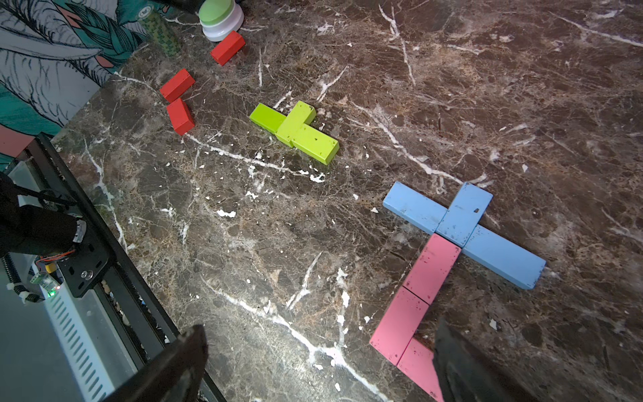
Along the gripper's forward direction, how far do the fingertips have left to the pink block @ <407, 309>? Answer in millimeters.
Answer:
91
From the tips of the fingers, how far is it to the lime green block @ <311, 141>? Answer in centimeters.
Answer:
24.5
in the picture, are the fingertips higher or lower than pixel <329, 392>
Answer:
higher
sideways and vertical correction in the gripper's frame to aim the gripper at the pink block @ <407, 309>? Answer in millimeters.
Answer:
right: 84, down: 91
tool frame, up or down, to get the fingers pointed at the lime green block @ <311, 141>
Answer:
up
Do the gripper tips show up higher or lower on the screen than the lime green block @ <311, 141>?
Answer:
lower
